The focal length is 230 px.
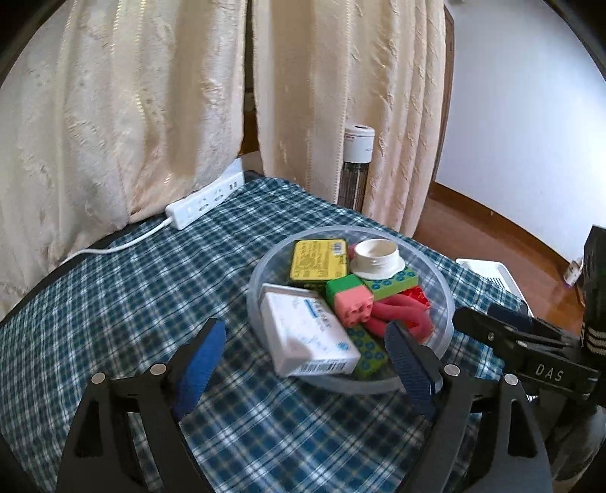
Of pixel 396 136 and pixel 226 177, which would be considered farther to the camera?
pixel 396 136

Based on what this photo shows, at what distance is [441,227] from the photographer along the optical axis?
5.762ft

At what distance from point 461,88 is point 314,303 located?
8.461ft

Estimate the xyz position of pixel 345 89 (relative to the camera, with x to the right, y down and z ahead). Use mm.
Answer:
(94, -375, 418)

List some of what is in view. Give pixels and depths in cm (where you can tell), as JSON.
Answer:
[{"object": "clear round bowl", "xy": [450, 303]}, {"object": "pink brick", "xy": [354, 305], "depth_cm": 20.4}, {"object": "white box", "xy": [288, 314], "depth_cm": 19.0}, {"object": "white power strip", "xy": [205, 201], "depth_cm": 40.1}, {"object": "yellow box", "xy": [320, 259], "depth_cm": 25.7}, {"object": "pink foam tube", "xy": [402, 311], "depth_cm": 20.3}]

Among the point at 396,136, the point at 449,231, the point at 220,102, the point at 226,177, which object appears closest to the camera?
the point at 220,102

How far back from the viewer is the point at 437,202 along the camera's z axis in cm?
212.5

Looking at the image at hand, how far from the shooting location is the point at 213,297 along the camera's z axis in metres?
0.263

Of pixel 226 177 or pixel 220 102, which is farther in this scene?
pixel 226 177

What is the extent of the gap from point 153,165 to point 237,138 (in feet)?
0.597

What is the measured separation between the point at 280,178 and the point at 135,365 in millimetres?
444

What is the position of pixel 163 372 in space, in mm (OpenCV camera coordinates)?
(-51, 42, 66)

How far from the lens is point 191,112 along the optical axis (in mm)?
302

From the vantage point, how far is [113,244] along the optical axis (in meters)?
0.339

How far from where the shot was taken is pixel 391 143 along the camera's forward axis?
0.913 metres

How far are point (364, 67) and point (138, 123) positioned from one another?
73.0 cm

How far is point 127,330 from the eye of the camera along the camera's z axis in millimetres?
214

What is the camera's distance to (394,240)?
303 mm
